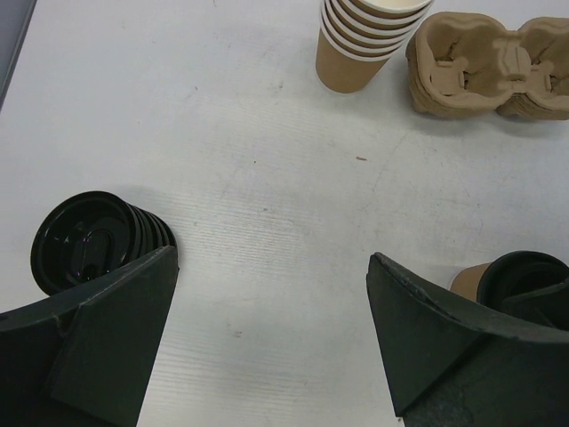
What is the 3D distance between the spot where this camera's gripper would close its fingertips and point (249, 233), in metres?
0.22

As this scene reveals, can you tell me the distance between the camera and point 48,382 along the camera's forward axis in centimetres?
7.0

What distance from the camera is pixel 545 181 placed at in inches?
16.28

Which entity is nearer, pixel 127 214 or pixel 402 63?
pixel 127 214

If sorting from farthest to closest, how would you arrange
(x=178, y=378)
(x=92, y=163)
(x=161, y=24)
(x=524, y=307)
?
1. (x=161, y=24)
2. (x=92, y=163)
3. (x=178, y=378)
4. (x=524, y=307)

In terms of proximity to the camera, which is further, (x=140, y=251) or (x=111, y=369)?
(x=140, y=251)

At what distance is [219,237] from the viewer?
14.38 inches

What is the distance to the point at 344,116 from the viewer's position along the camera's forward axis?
40.3 cm

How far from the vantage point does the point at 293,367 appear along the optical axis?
34.9 centimetres

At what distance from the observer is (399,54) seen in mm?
425

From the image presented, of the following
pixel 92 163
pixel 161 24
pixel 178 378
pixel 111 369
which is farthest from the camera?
pixel 161 24

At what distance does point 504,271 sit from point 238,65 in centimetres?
34.3

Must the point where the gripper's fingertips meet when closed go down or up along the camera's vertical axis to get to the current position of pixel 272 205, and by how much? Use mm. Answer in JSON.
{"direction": "up", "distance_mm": 30}

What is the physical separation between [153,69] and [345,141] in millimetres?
231

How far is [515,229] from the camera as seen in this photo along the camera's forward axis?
0.40 meters

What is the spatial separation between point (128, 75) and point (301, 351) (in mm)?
353

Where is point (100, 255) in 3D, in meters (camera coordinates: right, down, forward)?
(-0.149, 0.031, 0.285)

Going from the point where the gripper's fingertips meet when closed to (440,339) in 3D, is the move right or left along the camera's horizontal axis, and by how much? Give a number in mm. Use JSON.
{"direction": "right", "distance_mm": 41}

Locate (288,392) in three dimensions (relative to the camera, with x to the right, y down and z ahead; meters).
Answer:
(0.006, 0.173, 0.344)

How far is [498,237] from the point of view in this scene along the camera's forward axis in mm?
395

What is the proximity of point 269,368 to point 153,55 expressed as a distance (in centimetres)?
36.3

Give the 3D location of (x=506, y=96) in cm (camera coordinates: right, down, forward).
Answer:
(22.9, -12.3, 35.3)

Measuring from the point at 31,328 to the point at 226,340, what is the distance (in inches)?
11.77

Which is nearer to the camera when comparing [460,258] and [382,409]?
[382,409]

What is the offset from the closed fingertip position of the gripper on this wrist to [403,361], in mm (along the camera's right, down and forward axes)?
(41, 26, -46)

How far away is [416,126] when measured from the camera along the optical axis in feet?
1.34

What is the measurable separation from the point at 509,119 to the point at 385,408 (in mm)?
366
